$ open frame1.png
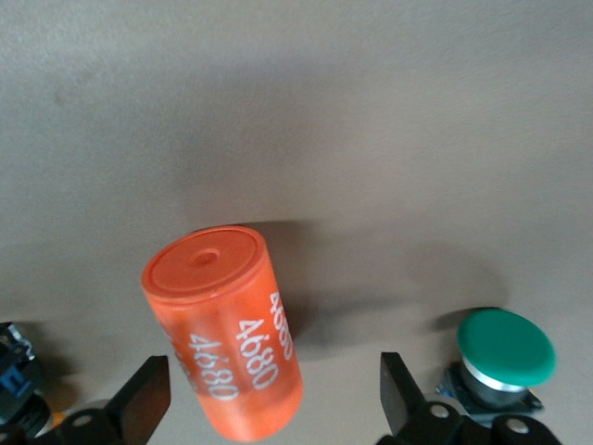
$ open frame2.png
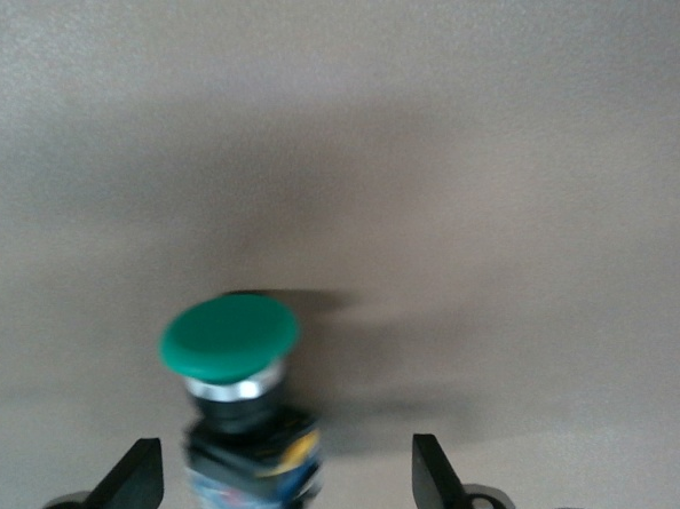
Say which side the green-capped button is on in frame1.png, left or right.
right

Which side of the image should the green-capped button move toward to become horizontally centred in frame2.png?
right

